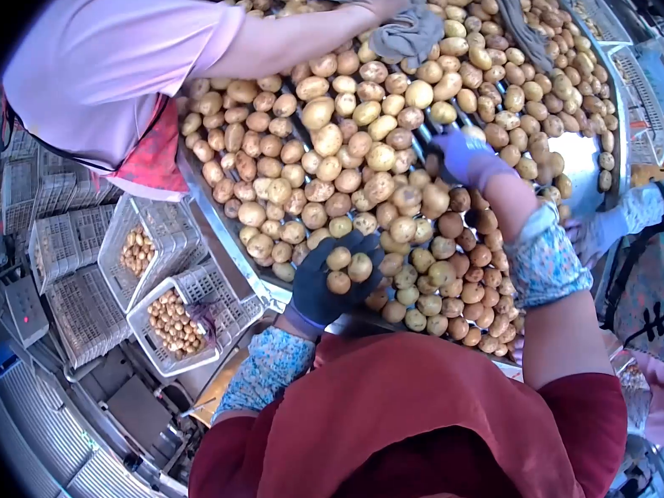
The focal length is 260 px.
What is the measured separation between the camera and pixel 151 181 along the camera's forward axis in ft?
1.354

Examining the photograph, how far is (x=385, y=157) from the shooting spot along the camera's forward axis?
1.161ft

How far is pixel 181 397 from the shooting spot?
1.698 metres

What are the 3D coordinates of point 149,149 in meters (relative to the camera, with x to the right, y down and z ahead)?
(-0.323, -0.177, 0.343)

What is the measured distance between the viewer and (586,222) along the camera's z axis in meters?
0.321

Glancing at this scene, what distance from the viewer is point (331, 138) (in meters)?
0.364

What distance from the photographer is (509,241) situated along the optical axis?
24.4 centimetres

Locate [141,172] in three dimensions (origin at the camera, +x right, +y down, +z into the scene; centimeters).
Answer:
(-35.8, -14.5, 37.0)

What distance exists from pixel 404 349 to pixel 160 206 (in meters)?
1.085

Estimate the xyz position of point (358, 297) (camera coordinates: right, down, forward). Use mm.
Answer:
(36, 68, 356)

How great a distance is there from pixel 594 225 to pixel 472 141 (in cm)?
34.0

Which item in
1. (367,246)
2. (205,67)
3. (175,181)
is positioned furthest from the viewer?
(175,181)

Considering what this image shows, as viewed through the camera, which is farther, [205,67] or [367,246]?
[367,246]

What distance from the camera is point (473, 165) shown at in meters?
0.276

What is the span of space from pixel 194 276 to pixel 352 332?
0.731 meters

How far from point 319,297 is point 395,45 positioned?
0.403 metres

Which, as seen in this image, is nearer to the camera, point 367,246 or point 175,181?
point 367,246

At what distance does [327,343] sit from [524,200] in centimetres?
40.7

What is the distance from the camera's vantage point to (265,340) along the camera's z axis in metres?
0.327

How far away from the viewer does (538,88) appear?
0.957 ft

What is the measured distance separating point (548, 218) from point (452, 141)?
18.0 cm

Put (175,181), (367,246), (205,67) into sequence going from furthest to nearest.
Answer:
1. (175,181)
2. (367,246)
3. (205,67)
